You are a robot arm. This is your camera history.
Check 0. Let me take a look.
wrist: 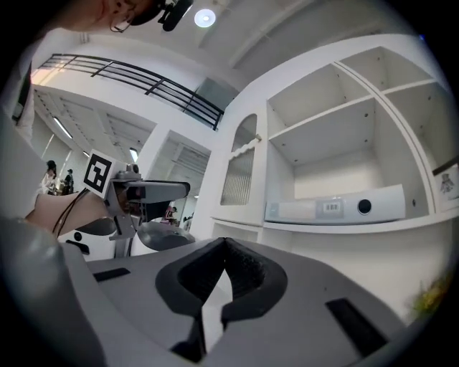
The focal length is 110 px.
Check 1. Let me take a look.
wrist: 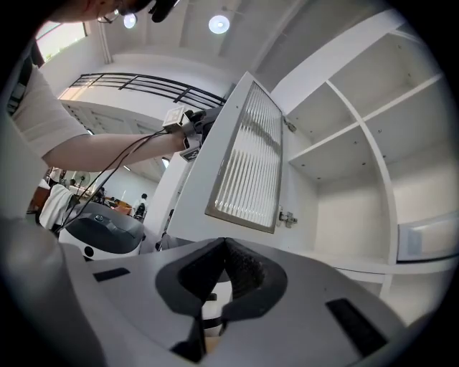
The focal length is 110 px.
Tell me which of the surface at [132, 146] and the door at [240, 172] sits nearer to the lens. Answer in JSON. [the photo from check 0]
{"estimate": "door at [240, 172]"}

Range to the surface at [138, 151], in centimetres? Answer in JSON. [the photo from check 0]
{"estimate_cm": 237.7}

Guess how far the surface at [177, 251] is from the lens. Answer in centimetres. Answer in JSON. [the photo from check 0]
{"estimate_cm": 7.5}

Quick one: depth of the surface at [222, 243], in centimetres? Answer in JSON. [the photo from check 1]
{"estimate_cm": 9.9}

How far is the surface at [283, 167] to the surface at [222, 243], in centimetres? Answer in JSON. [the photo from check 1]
{"estimate_cm": 34.9}

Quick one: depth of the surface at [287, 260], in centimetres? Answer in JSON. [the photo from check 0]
{"estimate_cm": 6.5}

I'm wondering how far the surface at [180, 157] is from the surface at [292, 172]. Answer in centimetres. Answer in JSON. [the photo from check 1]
{"estimate_cm": 129.8}

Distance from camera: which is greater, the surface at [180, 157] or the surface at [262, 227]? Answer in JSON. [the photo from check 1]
{"estimate": "surface at [180, 157]"}

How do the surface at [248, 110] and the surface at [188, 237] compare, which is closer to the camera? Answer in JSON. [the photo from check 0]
{"estimate": "surface at [188, 237]"}

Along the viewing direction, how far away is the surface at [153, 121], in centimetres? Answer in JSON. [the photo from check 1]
{"estimate_cm": 139.7}

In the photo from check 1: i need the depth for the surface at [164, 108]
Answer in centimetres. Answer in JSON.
{"estimate_cm": 138.9}

